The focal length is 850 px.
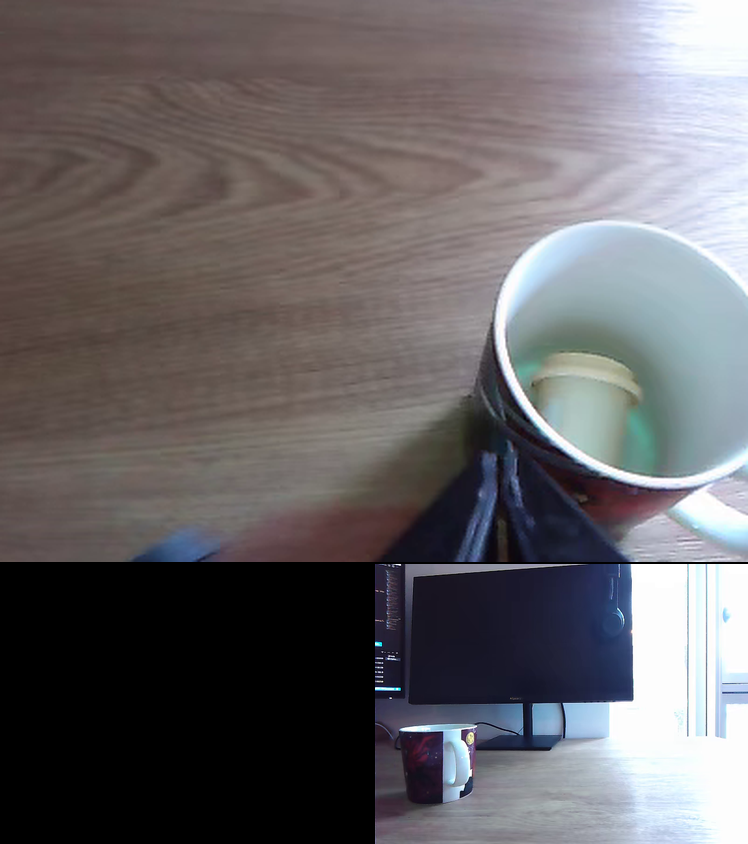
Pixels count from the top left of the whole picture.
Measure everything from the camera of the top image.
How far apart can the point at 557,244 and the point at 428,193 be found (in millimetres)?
113

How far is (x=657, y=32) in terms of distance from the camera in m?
0.422

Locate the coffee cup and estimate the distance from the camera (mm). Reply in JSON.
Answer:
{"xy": [684, 353], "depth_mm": 266}

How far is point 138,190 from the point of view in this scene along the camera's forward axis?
33.6cm

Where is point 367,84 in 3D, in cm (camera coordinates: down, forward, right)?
(-8.7, 38.0, -0.3)

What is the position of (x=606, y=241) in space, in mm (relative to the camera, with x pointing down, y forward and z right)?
(-12, 253, 71)

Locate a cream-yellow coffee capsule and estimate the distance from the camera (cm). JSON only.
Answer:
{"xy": [582, 392], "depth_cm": 28.8}

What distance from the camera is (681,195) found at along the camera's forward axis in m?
0.364

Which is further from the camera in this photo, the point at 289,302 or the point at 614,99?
the point at 614,99

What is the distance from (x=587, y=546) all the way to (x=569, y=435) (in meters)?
0.187

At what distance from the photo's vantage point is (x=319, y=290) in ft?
1.051

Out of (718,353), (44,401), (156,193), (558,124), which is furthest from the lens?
(558,124)

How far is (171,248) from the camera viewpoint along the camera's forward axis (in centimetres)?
32.4

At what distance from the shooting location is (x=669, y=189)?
14.37 inches

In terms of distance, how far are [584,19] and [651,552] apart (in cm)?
26.6

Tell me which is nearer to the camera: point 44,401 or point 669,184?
point 44,401

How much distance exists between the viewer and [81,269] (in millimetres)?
316

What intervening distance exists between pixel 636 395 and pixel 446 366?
0.225 ft

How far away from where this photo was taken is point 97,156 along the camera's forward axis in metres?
0.344
